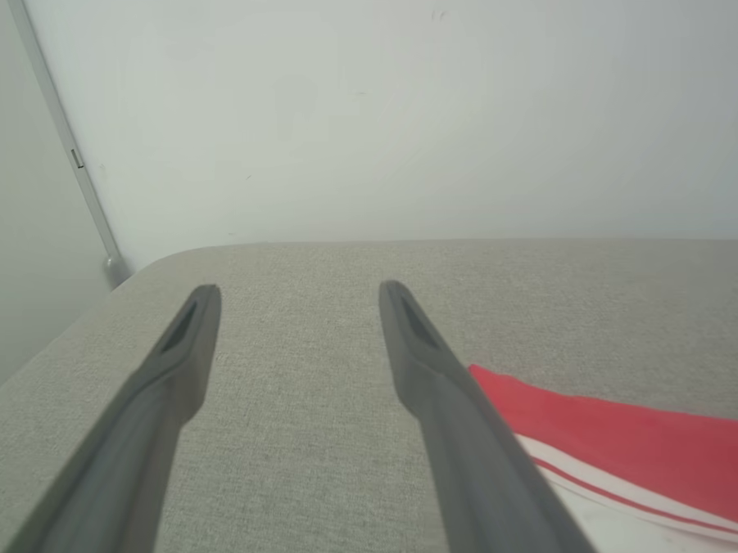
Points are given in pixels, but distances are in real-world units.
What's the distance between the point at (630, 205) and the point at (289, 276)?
533mm
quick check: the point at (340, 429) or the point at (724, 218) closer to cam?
the point at (340, 429)
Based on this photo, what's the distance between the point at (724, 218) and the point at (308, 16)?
684mm
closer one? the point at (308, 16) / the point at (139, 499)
the point at (139, 499)
